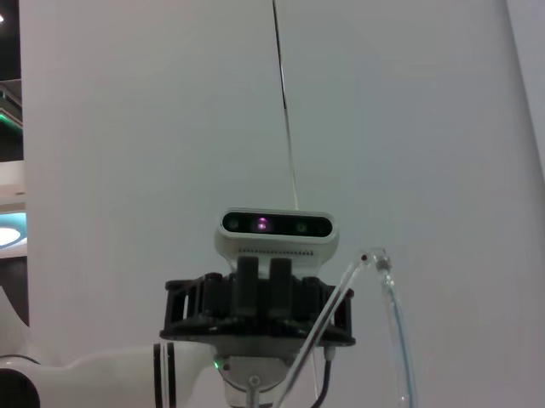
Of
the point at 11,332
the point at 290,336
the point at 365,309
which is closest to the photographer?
the point at 290,336

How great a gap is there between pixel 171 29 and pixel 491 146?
51.5 centimetres

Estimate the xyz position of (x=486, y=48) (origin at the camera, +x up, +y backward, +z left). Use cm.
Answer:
(24.3, -80.4, -32.2)

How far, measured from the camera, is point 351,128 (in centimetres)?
77.9

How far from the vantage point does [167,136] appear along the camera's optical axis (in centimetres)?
76.5

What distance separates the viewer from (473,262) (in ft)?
2.527

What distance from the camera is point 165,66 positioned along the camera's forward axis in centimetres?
77.2

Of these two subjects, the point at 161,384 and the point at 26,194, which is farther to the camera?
the point at 26,194

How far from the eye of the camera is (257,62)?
0.779 meters

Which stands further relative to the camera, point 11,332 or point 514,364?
point 514,364

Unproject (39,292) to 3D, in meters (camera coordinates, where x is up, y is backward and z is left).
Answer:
(-0.126, -0.743, 0.341)

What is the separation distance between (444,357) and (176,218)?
0.436 meters

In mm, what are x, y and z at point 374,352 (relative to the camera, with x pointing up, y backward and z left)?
(-211, -741, -137)

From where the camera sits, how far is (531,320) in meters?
0.763

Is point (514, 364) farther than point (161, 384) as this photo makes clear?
Yes

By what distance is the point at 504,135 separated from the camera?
0.796m

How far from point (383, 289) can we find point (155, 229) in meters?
0.344

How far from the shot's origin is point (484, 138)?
79.3 centimetres

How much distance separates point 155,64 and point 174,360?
506mm

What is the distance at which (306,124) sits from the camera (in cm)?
77.6

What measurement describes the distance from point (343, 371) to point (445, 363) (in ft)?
0.483

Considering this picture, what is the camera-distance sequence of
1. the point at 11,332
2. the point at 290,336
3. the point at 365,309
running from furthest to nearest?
the point at 365,309 → the point at 11,332 → the point at 290,336

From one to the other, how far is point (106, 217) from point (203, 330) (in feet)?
1.508
